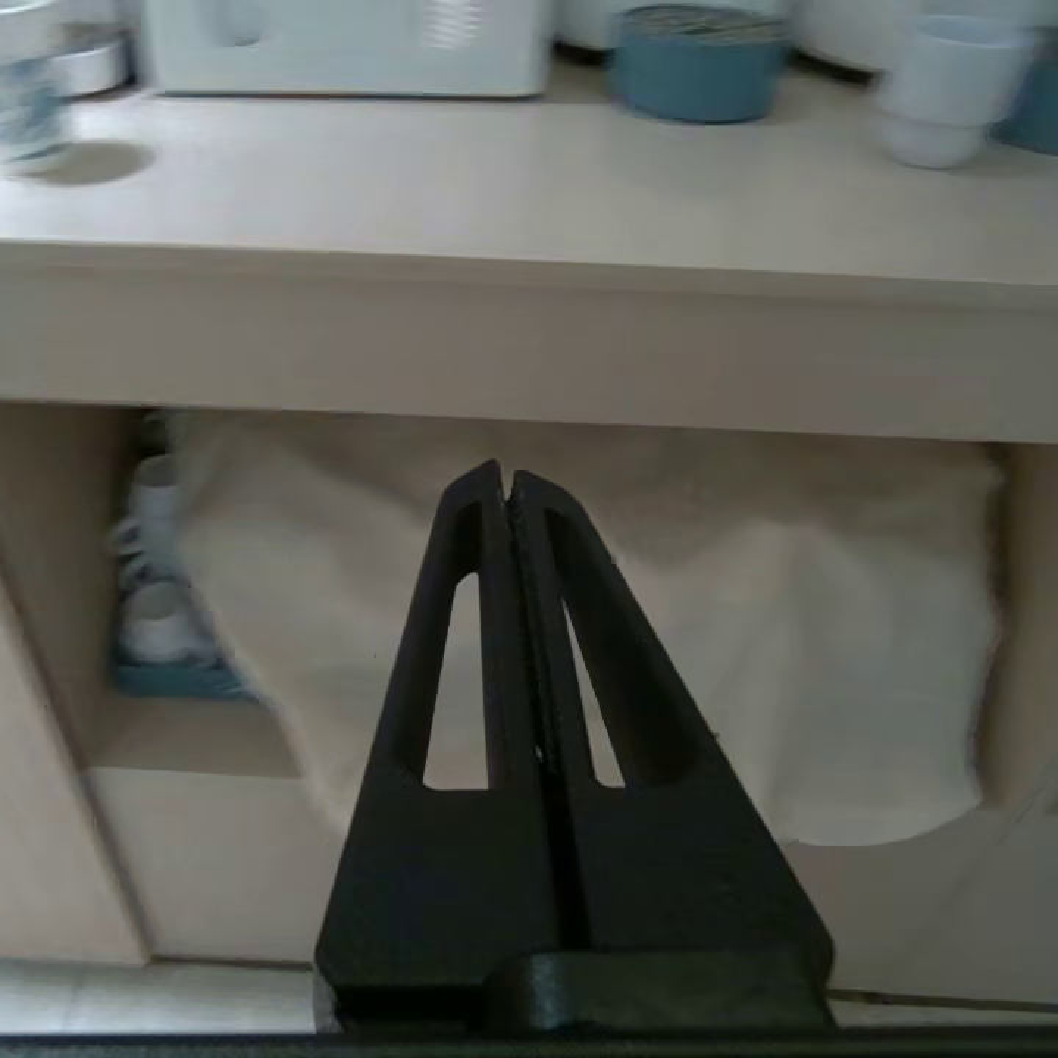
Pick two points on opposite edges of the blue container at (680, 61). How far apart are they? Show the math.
Physical span ≈ 11.1 cm
Endpoints: (615, 53), (780, 75)
Span in the image = √((780 - 615)² + (75 - 53)²) = 166 px
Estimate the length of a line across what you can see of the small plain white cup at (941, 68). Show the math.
Physical span ≈ 7.3 cm
Endpoints: (894, 63), (1022, 77)
Span in the image = √((1022 - 894)² + (77 - 63)²) = 129 px
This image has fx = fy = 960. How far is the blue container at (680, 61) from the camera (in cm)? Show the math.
Distance = focal length · physical span / span in the image = 960 · 11.1 / 166 = 64.2 cm
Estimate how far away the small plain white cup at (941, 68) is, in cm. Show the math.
Distance = focal length · physical span / span in the image = 960 · 7.3 / 129 = 54.3 cm
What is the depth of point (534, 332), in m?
0.516
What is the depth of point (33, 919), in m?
0.993
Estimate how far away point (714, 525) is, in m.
0.768
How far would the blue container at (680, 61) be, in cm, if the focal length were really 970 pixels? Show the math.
Distance = focal length · physical span / span in the image = 970 · 11.1 / 166 = 64.9 cm
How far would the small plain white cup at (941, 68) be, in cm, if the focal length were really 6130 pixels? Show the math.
Distance = focal length · physical span / span in the image = 6130 · 7.3 / 129 = 346.9 cm
